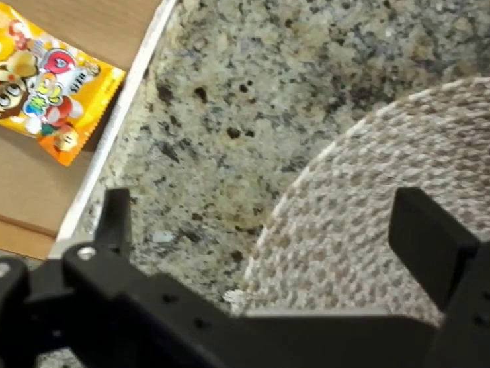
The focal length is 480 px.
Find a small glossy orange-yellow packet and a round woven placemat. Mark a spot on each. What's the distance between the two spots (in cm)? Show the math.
Small glossy orange-yellow packet: pixel (37, 86), depth ≈ 38.9 cm
Round woven placemat: pixel (484, 141), depth ≈ 35.7 cm
Gap in the image plane ≈ 34.1 cm
Depth gap = 38.9 - 35.7 = 3.2 cm
Distance = √(gap in the image plane² + depth gap²) = √(34.1² + 3.2²) = 34.2 cm
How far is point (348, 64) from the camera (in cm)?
32.8
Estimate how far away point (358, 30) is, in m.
0.323
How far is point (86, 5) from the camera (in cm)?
39.5
